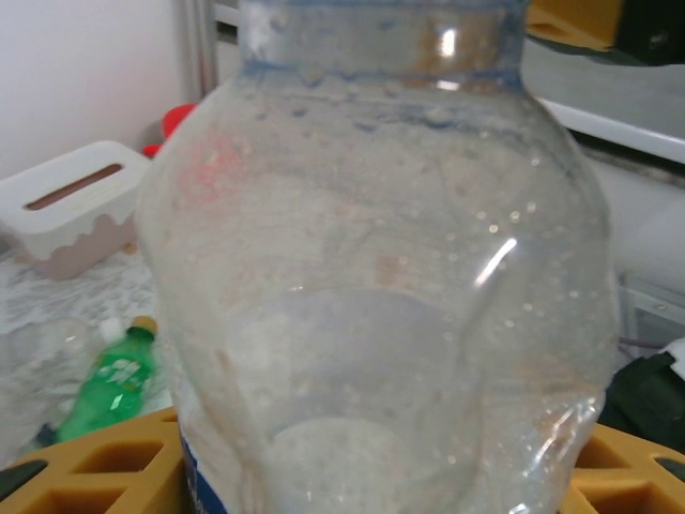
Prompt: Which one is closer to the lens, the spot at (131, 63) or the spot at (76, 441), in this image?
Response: The spot at (76, 441)

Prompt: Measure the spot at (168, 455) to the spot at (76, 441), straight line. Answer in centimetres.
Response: Roughly 1.8 centimeters

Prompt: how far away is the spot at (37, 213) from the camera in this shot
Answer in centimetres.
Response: Roughly 49.9 centimeters

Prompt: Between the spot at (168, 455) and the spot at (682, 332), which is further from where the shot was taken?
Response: The spot at (682, 332)

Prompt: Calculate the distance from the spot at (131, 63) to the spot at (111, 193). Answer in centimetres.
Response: Roughly 28.0 centimeters

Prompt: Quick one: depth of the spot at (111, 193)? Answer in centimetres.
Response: Roughly 54.0 centimeters

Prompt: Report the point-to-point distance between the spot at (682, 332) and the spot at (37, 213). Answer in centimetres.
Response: Roughly 90.3 centimeters

